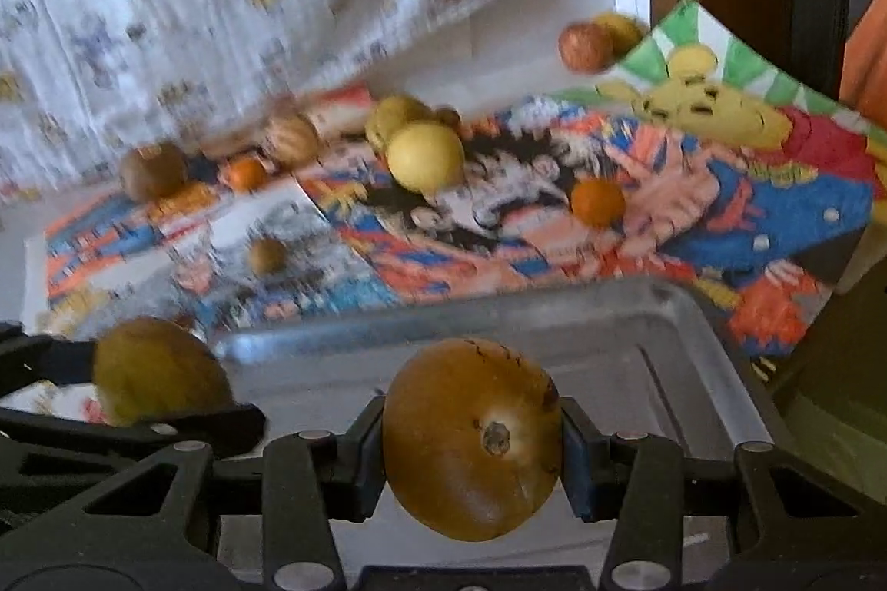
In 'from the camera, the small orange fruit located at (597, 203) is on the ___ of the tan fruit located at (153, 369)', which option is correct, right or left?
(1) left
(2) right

2

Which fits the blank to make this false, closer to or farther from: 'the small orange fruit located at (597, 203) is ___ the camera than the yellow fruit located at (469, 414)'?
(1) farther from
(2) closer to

2

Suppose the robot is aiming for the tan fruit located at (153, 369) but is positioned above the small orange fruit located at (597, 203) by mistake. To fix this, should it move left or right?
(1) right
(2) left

2

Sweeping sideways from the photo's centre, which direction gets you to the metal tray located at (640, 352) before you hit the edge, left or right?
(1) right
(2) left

1

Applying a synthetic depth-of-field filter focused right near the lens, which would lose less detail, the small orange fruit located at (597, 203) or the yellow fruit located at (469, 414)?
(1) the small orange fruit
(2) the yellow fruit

2

